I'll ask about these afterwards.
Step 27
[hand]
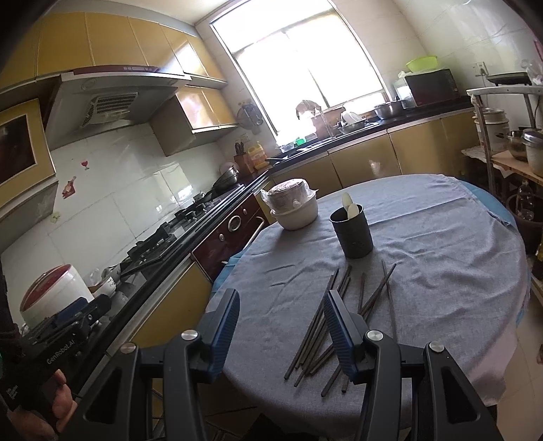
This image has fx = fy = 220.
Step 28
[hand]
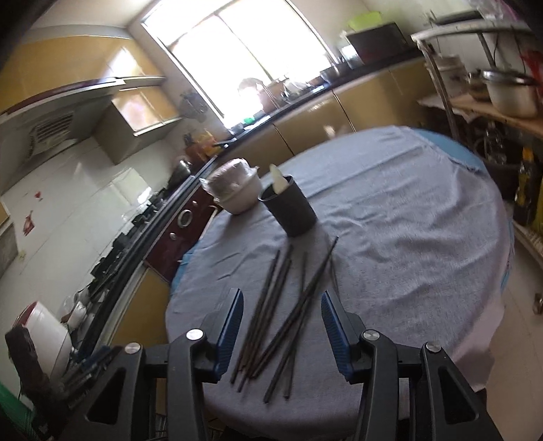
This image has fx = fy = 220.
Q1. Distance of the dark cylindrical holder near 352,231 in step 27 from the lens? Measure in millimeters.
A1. 436 mm

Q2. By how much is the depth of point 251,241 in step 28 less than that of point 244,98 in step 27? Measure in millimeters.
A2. 1279 mm

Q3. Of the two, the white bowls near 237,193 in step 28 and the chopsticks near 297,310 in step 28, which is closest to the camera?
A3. the chopsticks

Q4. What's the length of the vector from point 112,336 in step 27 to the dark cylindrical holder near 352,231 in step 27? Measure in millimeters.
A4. 596 mm

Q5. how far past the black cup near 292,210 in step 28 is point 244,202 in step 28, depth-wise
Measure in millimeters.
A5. 286 mm

